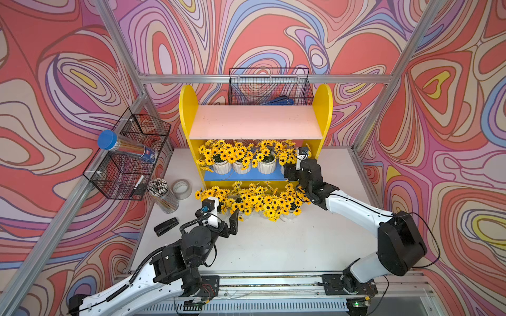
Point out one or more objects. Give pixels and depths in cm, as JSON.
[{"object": "clear tube with blue cap", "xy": [149, 154], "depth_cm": 77.0}, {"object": "clear cup of pencils", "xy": [157, 188], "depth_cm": 81.5}]
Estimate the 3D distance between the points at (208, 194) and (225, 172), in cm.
14.2
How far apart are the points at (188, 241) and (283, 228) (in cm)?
53.6
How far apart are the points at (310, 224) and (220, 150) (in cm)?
54.6
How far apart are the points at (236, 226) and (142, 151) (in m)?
0.469
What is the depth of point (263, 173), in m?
0.912
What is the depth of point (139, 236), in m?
0.920
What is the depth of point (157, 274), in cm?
49.0
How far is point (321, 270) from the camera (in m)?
0.791
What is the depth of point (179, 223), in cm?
91.5
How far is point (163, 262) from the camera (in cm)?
49.8
